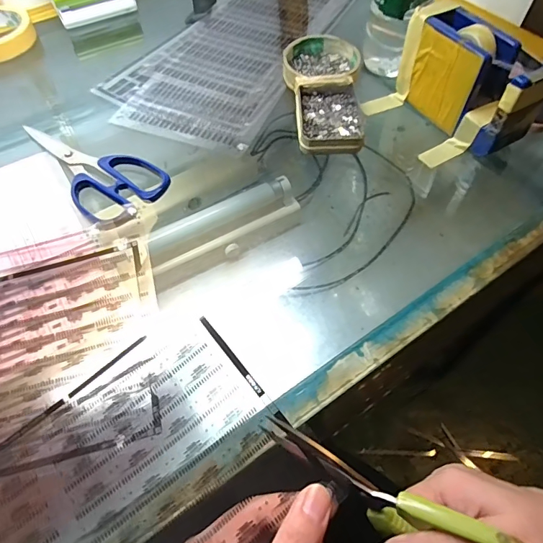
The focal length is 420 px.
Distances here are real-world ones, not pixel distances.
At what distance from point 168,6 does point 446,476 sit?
2.337ft

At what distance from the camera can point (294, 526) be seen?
0.210m

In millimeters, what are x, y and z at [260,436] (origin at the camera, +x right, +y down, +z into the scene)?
(-7, 97, 245)

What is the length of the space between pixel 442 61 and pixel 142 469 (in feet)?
1.337

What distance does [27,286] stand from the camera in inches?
12.80

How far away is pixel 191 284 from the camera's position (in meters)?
0.505

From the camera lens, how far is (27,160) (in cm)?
40.3

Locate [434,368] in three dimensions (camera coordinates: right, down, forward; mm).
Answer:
(441, 262, 1127)

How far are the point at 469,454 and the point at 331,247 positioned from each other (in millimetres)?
775

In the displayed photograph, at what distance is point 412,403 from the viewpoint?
3.819 feet

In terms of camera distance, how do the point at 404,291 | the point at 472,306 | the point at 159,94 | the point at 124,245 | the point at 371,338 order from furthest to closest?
the point at 472,306
the point at 404,291
the point at 159,94
the point at 124,245
the point at 371,338

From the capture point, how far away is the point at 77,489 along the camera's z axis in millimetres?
242

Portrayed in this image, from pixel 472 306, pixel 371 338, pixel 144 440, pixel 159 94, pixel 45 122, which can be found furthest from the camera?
pixel 472 306

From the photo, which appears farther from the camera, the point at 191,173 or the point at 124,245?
the point at 191,173

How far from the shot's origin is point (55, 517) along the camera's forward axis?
9.21 inches

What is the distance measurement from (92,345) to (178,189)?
0.313 m

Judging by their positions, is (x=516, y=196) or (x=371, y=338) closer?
(x=371, y=338)

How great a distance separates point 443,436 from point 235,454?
3.076 feet

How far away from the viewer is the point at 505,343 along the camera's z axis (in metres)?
1.034

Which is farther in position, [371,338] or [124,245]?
[124,245]

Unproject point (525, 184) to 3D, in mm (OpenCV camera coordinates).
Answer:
(375, -128, 616)

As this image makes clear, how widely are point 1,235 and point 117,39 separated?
0.381m

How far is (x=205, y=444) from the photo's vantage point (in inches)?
9.71
